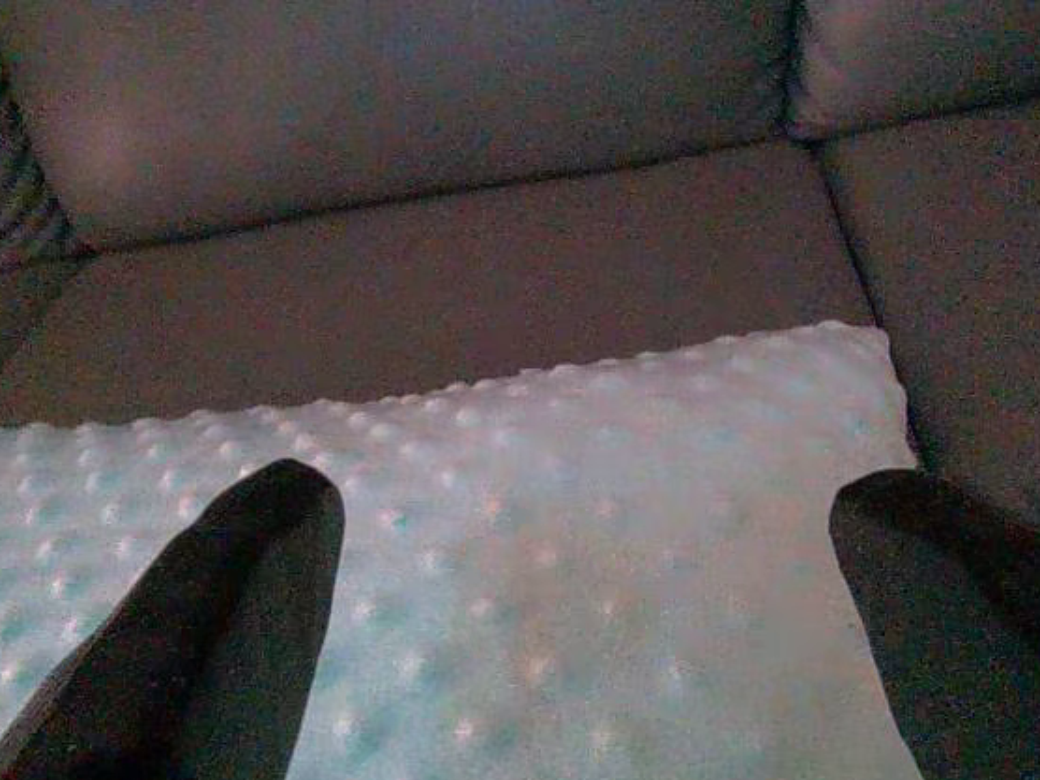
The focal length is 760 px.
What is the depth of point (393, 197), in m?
0.495
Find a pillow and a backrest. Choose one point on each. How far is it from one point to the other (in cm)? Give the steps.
Pillow: pixel (597, 681), depth ~ 13.7 cm
Backrest: pixel (195, 116), depth ~ 47.6 cm
Gap in the image plane ~ 33.4 cm
Depth gap = 47.6 - 13.7 = 33.9 cm
Straight-line distance = sqrt(gap in the image plane**2 + depth gap**2) = sqrt(33.4**2 + 33.9**2) = 47.6 cm
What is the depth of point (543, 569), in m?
0.157
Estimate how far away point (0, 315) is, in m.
0.505
